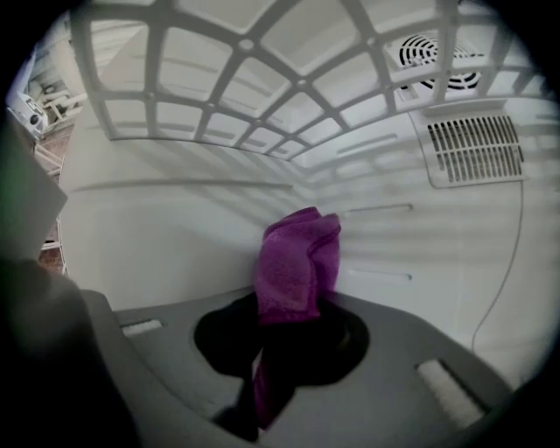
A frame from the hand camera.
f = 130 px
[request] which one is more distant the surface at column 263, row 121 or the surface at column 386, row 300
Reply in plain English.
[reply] That would be the surface at column 386, row 300.
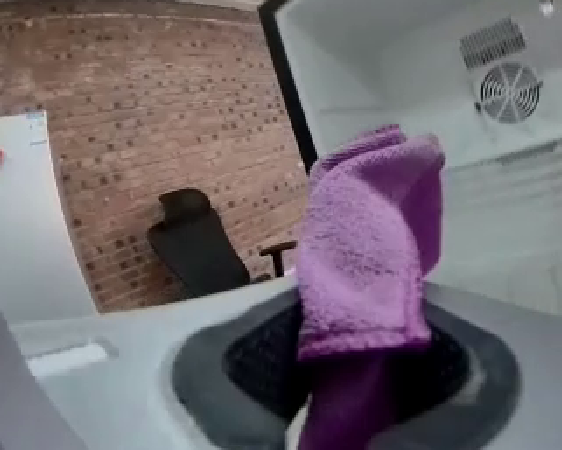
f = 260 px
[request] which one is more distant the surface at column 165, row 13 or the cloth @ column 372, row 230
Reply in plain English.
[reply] That would be the surface at column 165, row 13.
